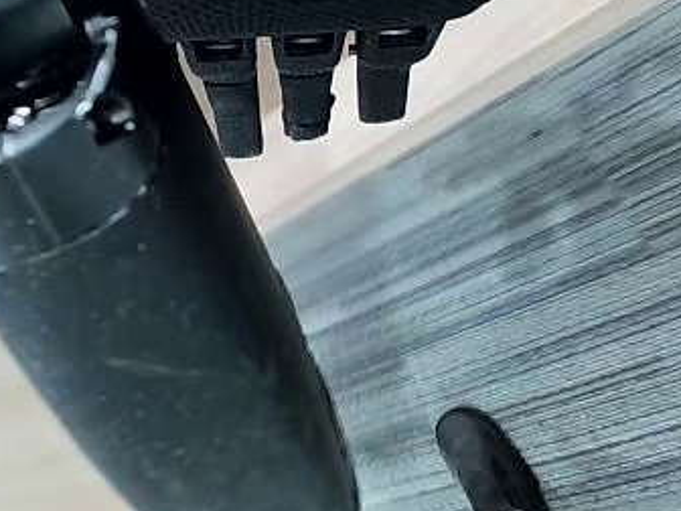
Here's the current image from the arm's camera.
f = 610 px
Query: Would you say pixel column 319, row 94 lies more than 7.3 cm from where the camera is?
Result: Yep.
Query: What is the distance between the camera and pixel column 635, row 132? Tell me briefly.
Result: 60.7 cm from the camera.
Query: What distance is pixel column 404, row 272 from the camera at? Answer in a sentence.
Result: It's about 69.4 cm away.
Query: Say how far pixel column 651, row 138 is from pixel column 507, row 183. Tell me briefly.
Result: Close to 12.5 cm.
